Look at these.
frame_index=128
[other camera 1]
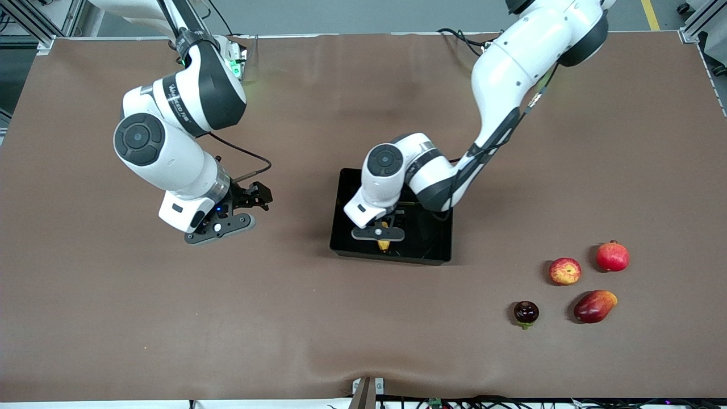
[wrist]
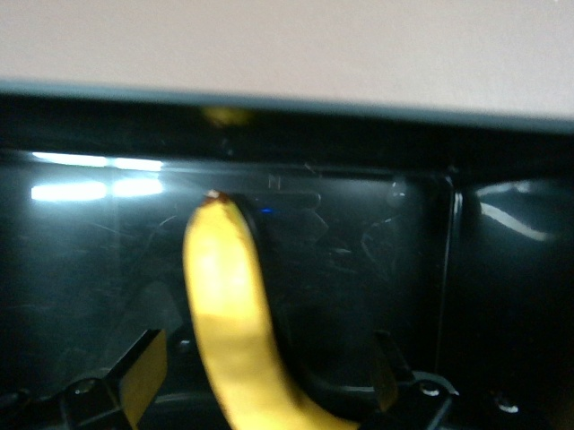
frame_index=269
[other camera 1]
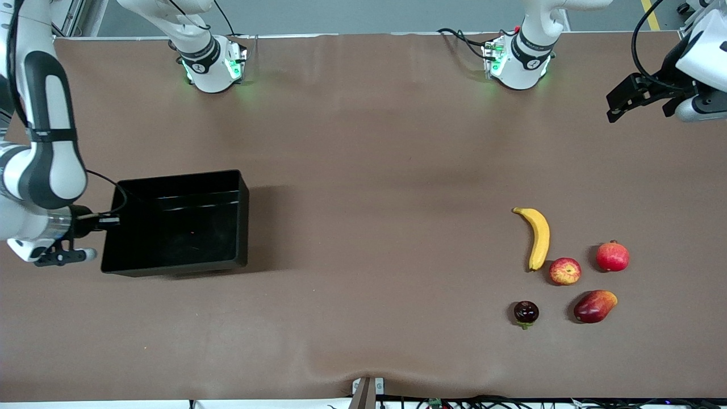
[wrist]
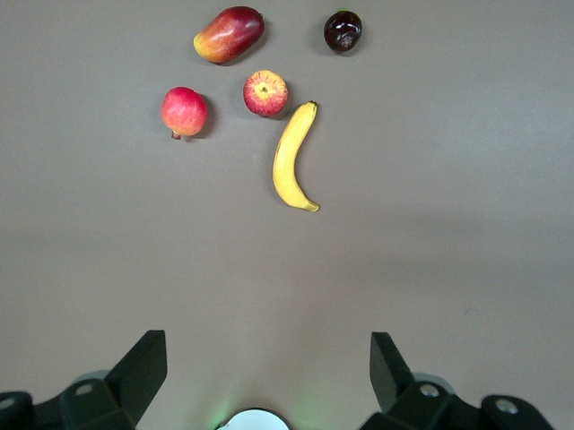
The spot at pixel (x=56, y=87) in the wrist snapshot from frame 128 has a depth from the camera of 9.8 cm.
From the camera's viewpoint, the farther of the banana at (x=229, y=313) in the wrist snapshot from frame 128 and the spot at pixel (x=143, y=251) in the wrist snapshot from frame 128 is the spot at pixel (x=143, y=251) in the wrist snapshot from frame 128.
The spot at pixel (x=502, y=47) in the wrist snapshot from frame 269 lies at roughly 58.1 cm from the camera.
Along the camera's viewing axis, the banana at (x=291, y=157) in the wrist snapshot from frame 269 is 60.2 cm out.
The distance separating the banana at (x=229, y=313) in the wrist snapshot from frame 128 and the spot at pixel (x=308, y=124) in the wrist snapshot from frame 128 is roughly 9.4 cm.
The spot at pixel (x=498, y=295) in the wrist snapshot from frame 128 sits 19.0 cm from the camera.
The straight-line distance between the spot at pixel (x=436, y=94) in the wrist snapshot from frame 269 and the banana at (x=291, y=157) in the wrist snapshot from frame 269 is 27.5 cm.
